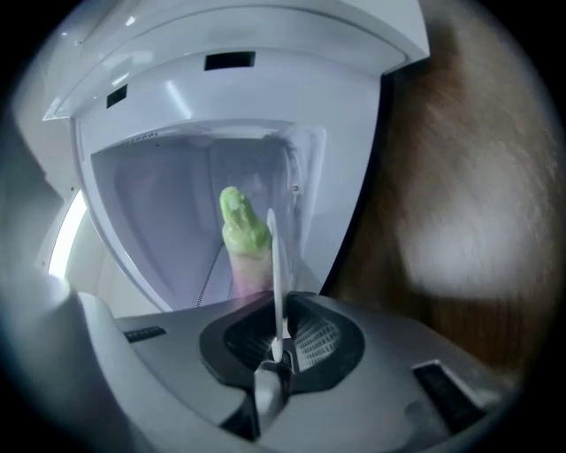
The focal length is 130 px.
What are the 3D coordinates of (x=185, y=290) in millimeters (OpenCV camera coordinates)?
(-171, 116, 186)

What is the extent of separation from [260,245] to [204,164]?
0.877 ft

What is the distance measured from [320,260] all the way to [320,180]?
68 millimetres

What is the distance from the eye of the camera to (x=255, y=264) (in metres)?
0.100

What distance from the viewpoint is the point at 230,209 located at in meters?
0.088

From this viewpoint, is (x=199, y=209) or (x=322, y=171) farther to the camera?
(x=199, y=209)

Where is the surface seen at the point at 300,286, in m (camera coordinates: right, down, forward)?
(0.016, 0.064, 0.128)

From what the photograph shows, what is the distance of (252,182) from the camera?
319 millimetres

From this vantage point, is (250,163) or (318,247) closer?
(318,247)

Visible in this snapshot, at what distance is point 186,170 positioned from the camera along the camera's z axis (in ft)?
0.639

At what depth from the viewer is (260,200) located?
1.132ft

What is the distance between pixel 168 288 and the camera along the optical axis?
143mm

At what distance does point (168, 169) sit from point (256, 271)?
0.186 metres

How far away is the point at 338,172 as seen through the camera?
72mm

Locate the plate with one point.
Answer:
(275, 264)

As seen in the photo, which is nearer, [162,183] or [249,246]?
[249,246]

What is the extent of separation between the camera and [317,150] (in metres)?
0.070

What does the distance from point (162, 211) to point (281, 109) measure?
193mm
